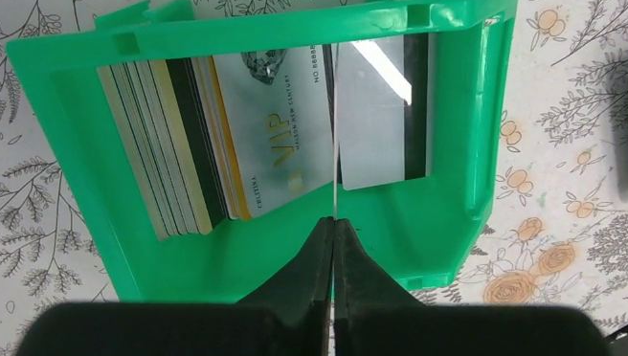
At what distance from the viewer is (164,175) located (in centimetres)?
18.0

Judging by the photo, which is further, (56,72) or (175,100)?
(175,100)

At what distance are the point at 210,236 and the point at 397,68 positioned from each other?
0.402 ft

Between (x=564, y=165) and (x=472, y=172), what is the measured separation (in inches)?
3.76

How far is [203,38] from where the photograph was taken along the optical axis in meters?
0.124

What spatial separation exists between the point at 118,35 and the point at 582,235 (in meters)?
0.299

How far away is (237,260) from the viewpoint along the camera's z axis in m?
0.190

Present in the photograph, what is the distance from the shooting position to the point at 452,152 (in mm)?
204

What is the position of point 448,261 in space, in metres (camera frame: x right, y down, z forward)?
(0.061, 0.038, 0.185)

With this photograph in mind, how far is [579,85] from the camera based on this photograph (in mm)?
219

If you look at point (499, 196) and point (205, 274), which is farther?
point (499, 196)

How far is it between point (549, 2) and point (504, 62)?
56 mm

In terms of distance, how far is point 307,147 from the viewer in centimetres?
21.0

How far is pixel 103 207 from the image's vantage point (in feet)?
0.500

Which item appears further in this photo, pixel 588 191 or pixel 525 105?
pixel 588 191

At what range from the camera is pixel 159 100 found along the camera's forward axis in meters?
0.166

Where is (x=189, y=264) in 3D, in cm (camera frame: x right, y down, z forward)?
(-5.5, 3.9, 18.9)

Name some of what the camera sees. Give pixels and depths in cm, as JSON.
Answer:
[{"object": "credit cards", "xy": [220, 141], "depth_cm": 18.6}, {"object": "green bin", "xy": [268, 26], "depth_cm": 12.1}, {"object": "single card", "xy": [335, 126], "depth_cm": 21.0}]
